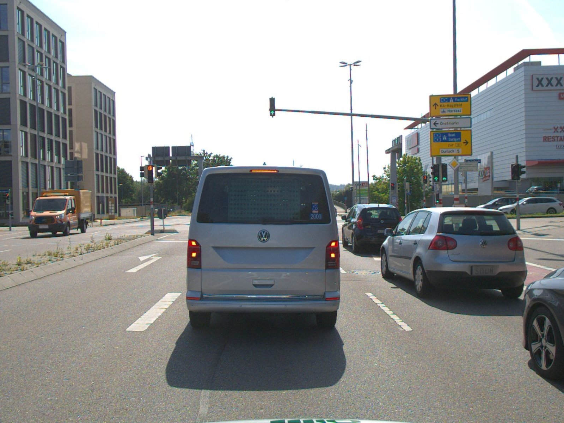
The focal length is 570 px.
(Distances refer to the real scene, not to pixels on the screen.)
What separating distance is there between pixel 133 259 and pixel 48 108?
6796 cm

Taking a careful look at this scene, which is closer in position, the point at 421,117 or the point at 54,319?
the point at 54,319

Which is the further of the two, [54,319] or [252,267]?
[54,319]

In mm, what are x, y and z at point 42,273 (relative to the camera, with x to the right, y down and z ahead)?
(-5043, 1243, 12000)

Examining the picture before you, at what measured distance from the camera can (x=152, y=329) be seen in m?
7.06

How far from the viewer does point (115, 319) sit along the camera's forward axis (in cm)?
775

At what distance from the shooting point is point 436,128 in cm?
2724

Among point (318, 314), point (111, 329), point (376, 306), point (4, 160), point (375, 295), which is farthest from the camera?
point (4, 160)

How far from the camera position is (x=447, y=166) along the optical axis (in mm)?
29174

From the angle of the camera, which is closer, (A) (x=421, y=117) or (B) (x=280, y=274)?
(B) (x=280, y=274)

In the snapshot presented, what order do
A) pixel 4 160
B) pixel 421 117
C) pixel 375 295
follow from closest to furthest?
pixel 375 295, pixel 421 117, pixel 4 160

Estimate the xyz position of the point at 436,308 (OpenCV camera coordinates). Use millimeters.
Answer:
(2320, 1386, 8535)

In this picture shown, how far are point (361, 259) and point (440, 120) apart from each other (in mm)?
13452

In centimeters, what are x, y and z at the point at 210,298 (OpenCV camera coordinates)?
(-81, 94, 644)

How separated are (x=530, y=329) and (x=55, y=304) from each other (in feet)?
22.3

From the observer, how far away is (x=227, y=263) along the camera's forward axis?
21.1 feet

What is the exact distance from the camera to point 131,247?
63.9ft

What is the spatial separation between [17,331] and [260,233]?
10.5ft

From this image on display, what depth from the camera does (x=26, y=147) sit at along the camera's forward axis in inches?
2756

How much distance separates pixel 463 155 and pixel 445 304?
19.7 m

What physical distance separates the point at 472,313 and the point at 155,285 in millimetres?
5783

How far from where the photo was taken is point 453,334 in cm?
684

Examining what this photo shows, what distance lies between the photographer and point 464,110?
88.7ft
